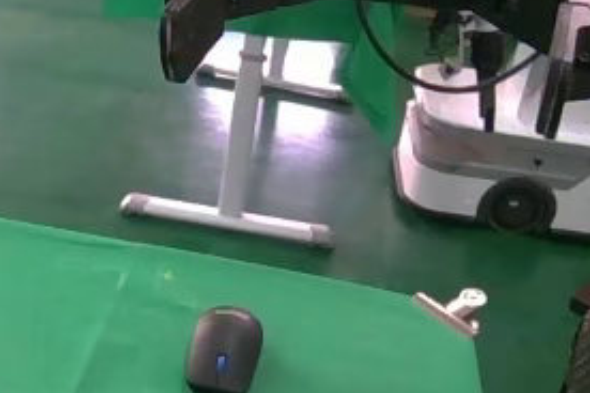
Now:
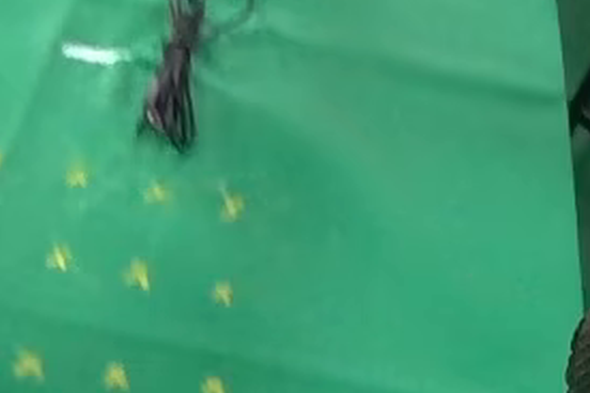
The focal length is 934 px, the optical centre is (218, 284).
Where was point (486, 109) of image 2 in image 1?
out of view
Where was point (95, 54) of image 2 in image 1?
out of view
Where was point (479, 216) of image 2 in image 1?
out of view
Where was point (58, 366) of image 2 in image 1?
out of view
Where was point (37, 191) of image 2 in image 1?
out of view
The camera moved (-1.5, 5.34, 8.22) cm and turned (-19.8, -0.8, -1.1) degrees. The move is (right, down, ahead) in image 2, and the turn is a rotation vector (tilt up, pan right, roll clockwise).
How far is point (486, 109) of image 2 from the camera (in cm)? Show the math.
In image 1: out of view, so can't triangulate
Depth ≈ 59.6 cm
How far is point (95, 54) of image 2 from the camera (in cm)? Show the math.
In image 1: out of view, so can't triangulate
Depth ≈ 58.6 cm
